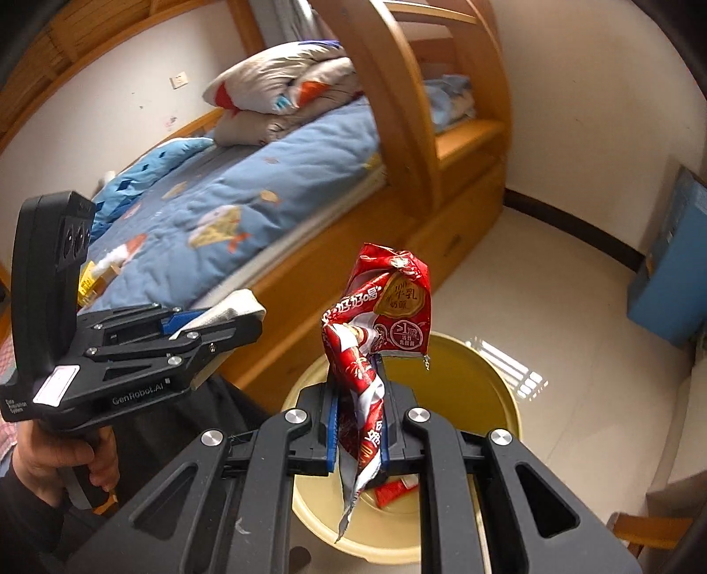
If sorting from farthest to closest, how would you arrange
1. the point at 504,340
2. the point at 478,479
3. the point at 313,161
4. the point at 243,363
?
the point at 504,340 → the point at 313,161 → the point at 243,363 → the point at 478,479

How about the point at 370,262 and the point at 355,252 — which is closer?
the point at 370,262

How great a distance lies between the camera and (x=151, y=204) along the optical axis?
0.764 m

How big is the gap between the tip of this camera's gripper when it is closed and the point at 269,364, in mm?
313

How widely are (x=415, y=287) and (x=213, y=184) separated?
57.8 centimetres

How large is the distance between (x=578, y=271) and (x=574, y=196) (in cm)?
25.0

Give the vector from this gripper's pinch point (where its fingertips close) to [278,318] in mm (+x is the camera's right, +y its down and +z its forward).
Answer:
(-112, -5, 270)

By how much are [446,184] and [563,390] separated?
1.725 ft

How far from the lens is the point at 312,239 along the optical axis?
398 millimetres

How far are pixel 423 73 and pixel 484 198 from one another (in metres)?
0.450

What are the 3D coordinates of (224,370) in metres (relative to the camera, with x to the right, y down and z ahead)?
(-0.192, 0.110, 0.365)

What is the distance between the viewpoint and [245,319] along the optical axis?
15.5cm

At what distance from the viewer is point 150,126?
3.079 feet

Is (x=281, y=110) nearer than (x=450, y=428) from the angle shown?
No

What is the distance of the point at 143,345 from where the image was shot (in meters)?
0.106

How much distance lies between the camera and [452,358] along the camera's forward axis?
32.0 centimetres

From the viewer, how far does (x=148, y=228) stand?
538 millimetres

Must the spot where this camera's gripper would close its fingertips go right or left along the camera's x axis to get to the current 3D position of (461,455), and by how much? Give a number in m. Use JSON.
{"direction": "right", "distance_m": 0.028}

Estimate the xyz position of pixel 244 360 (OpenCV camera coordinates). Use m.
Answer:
(-0.166, 0.097, 0.386)

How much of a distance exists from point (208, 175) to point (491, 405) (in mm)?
882

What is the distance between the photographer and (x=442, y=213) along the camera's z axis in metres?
0.547

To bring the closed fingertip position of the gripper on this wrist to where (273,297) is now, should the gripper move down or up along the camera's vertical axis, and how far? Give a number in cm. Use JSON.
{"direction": "up", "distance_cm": 3.5}

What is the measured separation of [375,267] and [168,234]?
1.695 ft

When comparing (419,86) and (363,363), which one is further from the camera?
(419,86)

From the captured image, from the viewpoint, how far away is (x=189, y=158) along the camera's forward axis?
1.043 m

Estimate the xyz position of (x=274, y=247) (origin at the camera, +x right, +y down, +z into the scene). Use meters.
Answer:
(-0.110, -0.071, 0.373)

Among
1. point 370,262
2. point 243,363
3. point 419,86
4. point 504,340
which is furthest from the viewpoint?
point 504,340
